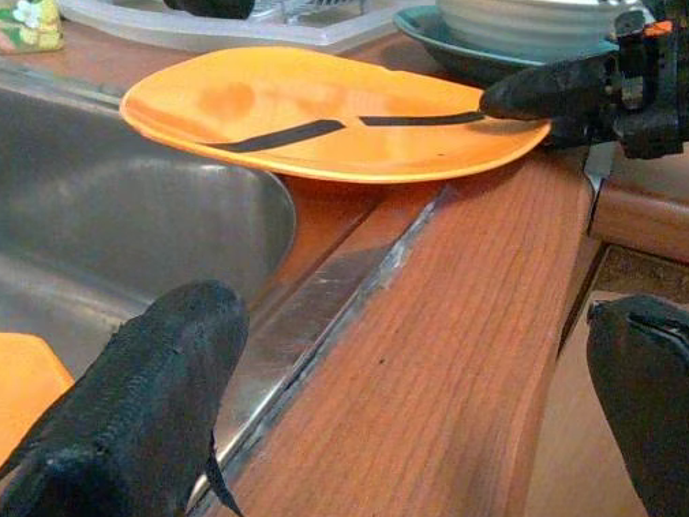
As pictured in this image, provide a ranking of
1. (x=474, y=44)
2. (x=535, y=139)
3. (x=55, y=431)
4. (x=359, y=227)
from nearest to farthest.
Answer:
1. (x=55, y=431)
2. (x=359, y=227)
3. (x=535, y=139)
4. (x=474, y=44)

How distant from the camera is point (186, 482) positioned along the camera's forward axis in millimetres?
75

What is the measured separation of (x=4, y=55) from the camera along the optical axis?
427 mm

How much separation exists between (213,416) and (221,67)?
0.280m

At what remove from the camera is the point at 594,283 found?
336 millimetres

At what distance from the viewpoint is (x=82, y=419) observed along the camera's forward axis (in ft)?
0.200

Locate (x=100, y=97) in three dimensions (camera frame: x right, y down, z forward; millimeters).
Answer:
(-152, -100, 348)

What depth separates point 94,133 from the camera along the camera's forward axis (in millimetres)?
340

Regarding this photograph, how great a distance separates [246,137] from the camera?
0.914ft

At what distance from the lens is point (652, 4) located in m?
0.278

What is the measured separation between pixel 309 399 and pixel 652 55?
22.9cm

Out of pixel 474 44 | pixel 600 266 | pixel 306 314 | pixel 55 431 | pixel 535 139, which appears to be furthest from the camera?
pixel 474 44

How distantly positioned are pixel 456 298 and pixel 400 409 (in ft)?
0.196

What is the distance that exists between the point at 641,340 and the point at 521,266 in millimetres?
145

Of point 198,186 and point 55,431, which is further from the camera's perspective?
point 198,186

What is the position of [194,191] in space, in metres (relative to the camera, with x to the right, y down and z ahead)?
(-0.083, -0.037, 0.308)

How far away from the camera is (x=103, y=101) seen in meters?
0.341

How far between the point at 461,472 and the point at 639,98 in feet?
0.681

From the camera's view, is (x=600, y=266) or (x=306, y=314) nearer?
(x=306, y=314)

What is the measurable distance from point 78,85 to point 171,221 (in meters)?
0.120

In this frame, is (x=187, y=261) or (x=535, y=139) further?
(x=187, y=261)

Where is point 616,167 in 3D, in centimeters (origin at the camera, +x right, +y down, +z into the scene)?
(16.2, -5.4, 32.2)

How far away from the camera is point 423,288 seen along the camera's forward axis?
0.670 feet
